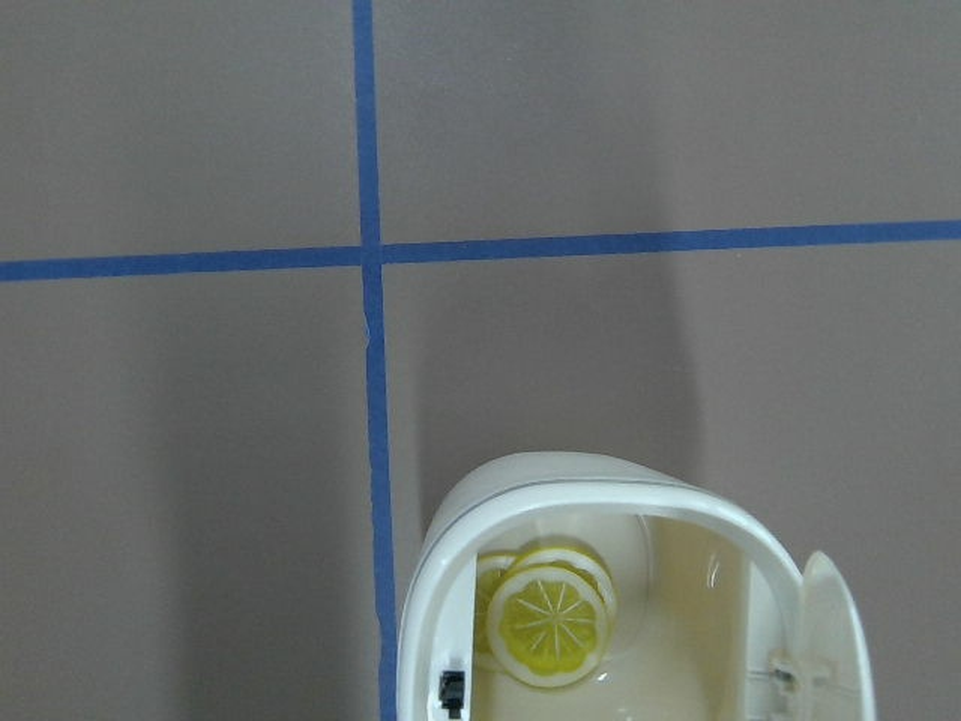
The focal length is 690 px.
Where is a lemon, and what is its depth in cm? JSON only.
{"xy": [548, 624], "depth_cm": 33.2}
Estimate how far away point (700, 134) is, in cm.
35.7
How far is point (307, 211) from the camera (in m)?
0.351
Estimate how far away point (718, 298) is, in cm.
35.7
